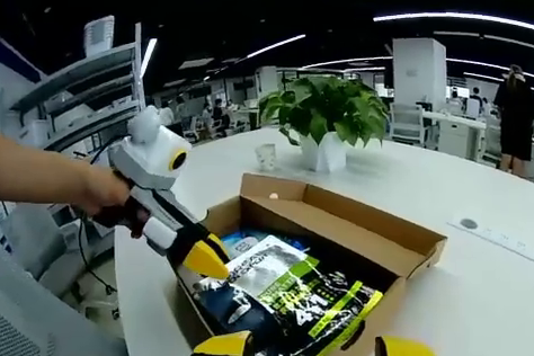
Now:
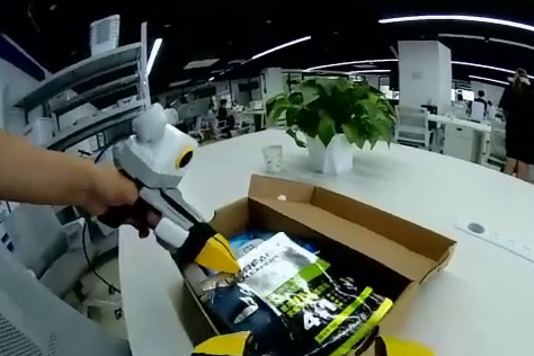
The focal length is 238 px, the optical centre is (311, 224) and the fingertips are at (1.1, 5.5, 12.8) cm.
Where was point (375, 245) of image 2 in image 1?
[364, 241]
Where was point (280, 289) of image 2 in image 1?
[271, 287]
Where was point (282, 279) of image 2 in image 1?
[272, 278]
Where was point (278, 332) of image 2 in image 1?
[272, 330]
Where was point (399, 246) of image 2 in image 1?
[389, 241]
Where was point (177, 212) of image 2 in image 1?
[167, 212]
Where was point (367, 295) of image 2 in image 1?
[358, 289]
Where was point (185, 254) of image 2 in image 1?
[174, 254]
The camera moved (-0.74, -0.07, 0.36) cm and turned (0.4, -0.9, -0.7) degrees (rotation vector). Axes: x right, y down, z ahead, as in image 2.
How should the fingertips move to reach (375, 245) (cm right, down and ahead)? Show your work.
In image 1: (364, 241)
Lens distortion: small
With the camera's turn undone = (364, 241) rotated by (-0.4, 0.9, 0.7) degrees = (368, 243)
Shift in x = 368 − 375 = -7 px, too small to triangulate
Depth ≈ 33.0 cm
Right of the camera ≈ 9.1 cm
Down from the camera ≈ 2.9 cm
Offset = (right, down, depth) − fingertips = (9.1, 2.9, 33.0) − (1.1, 5.5, 12.8) = (8.0, -2.6, 20.2) cm
Between the fingers? no
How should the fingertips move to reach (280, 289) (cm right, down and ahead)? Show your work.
In image 1: (271, 287)
Lens distortion: small
With the camera's turn undone = (271, 287) rotated by (-0.4, 0.9, 0.7) degrees = (274, 288)
Shift in x = 274 − 280 = -6 px, too small to triangulate
Depth ≈ 22.3 cm
Right of the camera ≈ -3.0 cm
Down from the camera ≈ 6.3 cm
Offset = (right, down, depth) − fingertips = (-3.0, 6.3, 22.3) − (1.1, 5.5, 12.8) = (-4.1, 0.8, 9.5) cm
Between the fingers? no
